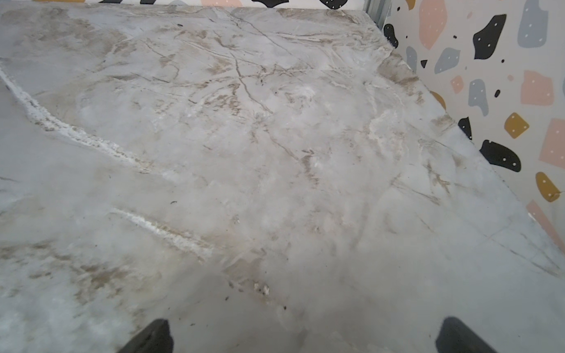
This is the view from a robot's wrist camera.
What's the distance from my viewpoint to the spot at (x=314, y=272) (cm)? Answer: 16.5 cm
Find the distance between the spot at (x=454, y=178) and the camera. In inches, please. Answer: 8.6 in
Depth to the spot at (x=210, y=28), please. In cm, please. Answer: 32.7 cm
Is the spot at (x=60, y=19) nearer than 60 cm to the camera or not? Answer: yes
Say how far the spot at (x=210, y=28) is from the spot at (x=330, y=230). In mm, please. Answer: 267 mm
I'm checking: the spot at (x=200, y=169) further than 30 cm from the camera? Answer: no
